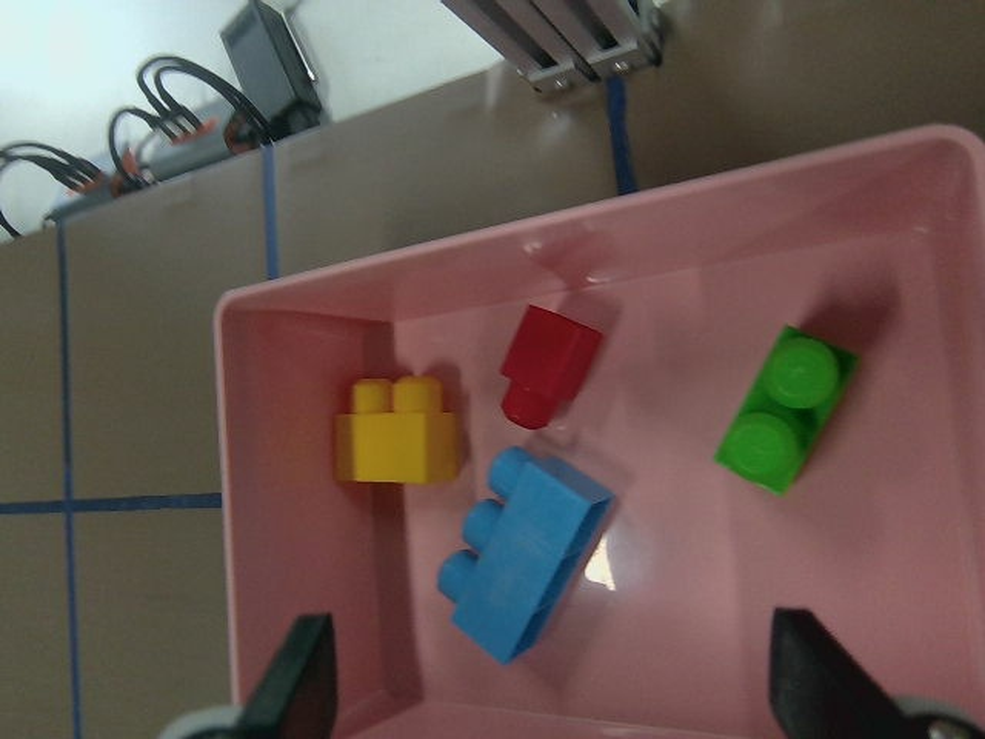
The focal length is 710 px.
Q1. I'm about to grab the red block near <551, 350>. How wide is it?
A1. Approximately 41mm.

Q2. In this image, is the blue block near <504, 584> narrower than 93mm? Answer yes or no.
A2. Yes.

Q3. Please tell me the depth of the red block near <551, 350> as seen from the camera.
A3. Approximately 351mm.

